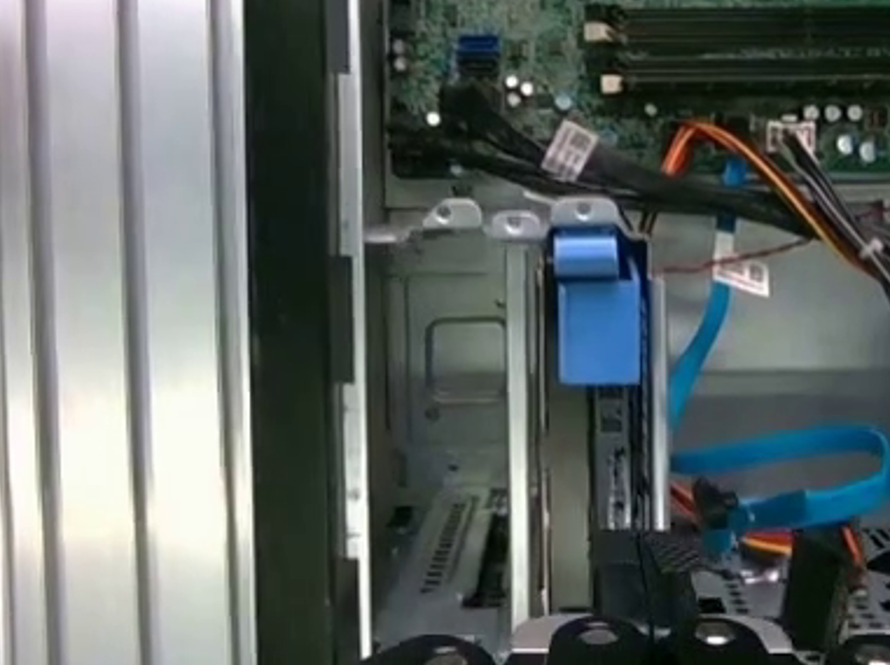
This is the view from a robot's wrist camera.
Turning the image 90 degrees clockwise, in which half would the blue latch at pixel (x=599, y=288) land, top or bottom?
bottom
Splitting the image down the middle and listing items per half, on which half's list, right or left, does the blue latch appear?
right
